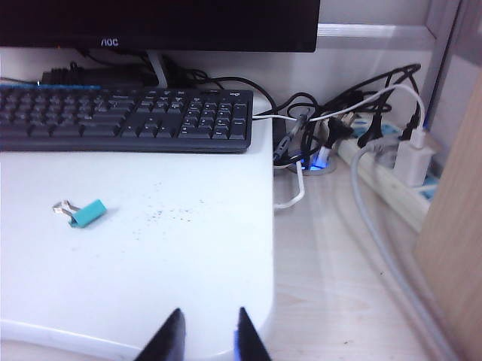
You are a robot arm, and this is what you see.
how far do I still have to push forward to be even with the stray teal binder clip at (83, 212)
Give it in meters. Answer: 0.156 m
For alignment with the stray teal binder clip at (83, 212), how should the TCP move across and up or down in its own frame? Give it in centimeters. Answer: left by 12.4 cm, then down by 8.5 cm
